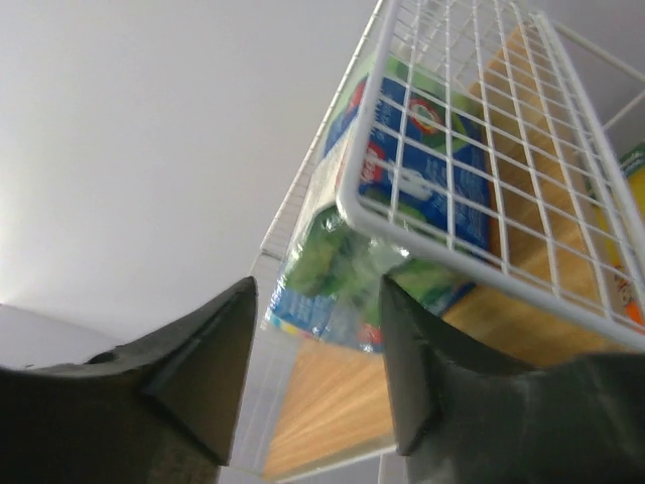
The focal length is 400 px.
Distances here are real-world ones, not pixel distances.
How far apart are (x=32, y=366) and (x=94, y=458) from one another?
82.1 cm

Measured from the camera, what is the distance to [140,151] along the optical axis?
41.1 cm

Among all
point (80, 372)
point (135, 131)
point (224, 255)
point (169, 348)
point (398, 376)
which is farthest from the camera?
point (224, 255)

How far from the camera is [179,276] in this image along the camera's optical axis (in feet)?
1.834

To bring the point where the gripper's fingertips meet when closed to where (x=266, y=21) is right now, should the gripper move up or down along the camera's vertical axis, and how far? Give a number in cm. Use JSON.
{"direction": "up", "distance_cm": 18.8}

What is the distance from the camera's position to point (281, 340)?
614 millimetres

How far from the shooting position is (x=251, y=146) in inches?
15.11

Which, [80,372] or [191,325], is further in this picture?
[191,325]

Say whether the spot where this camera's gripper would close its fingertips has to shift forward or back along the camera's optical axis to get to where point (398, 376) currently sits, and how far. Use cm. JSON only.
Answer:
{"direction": "back", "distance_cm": 4.4}

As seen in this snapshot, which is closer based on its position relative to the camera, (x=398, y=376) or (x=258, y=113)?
(x=398, y=376)

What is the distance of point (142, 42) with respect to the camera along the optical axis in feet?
1.084

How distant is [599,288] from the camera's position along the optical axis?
0.300 feet

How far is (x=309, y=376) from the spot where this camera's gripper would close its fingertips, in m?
0.169

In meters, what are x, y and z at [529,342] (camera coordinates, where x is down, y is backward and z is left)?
(0.028, -0.109, -0.055)

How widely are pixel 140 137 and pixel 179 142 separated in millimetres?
42

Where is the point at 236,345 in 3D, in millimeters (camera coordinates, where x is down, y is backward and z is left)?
(32, -118, 28)

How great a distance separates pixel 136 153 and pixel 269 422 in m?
0.578

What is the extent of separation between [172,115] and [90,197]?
0.594ft

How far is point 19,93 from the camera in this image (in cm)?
38.5

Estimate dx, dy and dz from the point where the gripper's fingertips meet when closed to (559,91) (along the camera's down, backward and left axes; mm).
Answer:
(-77, -4, -95)

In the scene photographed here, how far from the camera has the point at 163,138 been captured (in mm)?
395

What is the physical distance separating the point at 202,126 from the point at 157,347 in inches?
13.14

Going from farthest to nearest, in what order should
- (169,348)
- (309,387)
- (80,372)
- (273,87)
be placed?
(273,87) → (309,387) → (169,348) → (80,372)

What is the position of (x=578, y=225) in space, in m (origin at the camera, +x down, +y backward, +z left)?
(-0.004, -0.107, -0.068)

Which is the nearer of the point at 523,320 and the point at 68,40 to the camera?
the point at 523,320

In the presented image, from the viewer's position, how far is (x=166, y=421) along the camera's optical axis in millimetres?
70

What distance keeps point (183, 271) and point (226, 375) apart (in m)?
0.474
